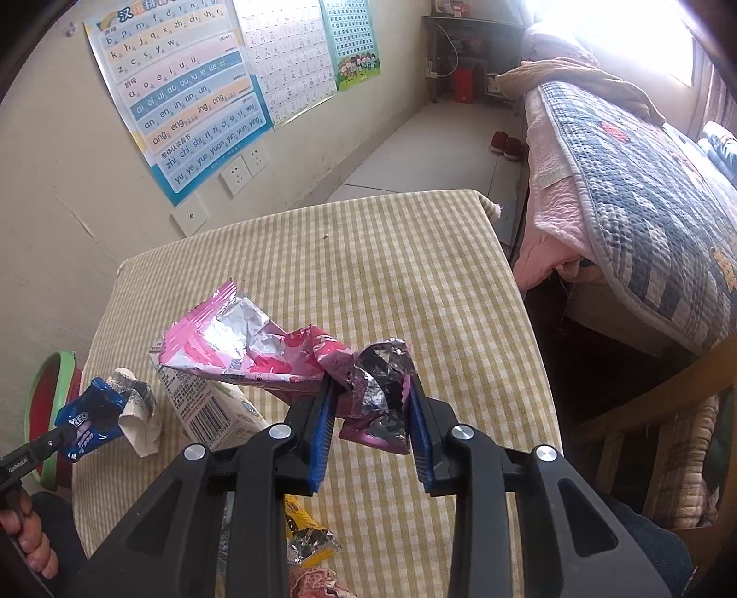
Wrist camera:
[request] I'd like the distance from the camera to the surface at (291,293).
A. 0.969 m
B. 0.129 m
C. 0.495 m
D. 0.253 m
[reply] D.
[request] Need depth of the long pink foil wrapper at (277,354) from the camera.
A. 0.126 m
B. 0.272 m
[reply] A.
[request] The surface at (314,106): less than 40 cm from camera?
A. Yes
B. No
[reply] B.
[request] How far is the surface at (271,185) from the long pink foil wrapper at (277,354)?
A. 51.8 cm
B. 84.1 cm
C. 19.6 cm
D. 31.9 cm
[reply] B.
